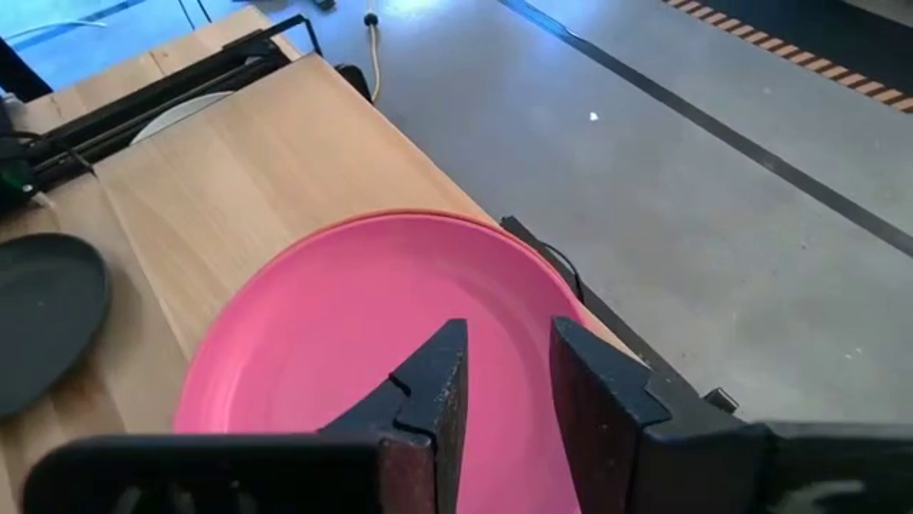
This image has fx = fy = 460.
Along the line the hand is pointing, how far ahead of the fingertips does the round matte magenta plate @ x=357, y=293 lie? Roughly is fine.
The round matte magenta plate @ x=357, y=293: 0.14 meters.
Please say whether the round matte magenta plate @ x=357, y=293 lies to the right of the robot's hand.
No
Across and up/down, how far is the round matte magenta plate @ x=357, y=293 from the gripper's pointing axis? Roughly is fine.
Shift 0.07 meters left and 0.05 meters down.
